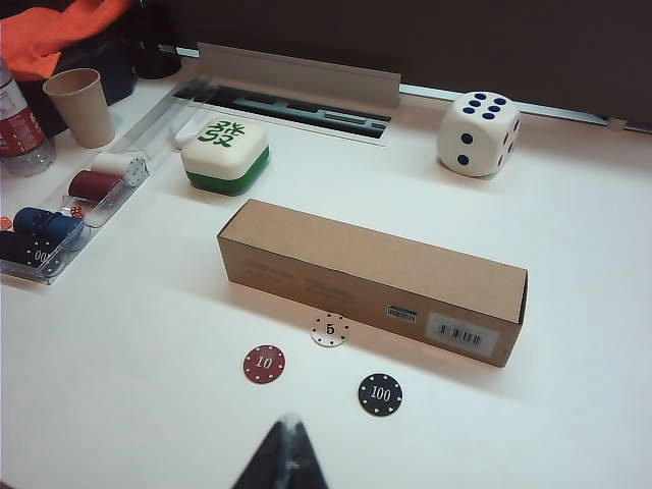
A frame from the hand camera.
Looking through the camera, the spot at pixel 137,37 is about 80 cm away.
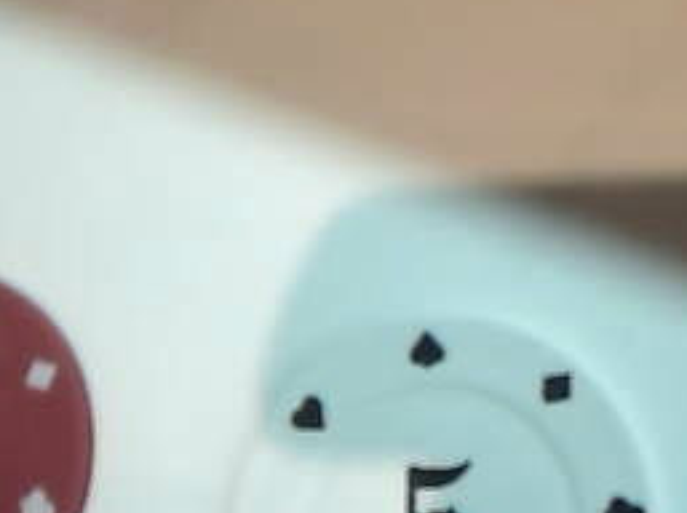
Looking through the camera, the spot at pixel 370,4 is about 12 cm away.
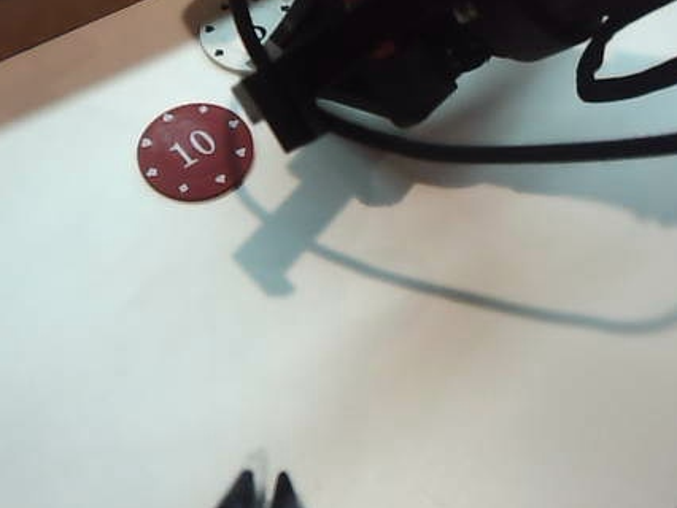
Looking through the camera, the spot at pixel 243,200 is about 23 cm away.
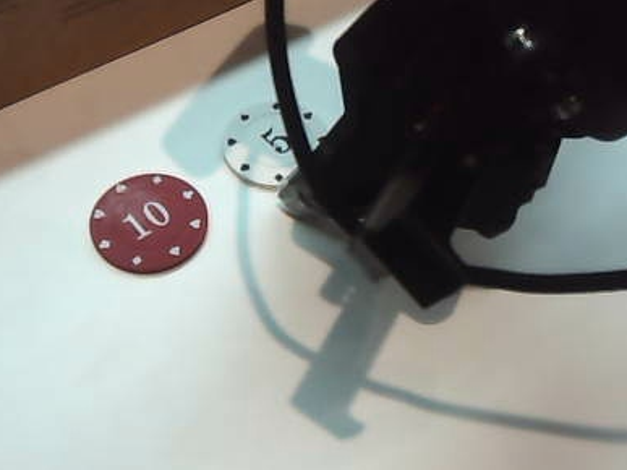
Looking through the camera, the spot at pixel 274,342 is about 22 cm away.
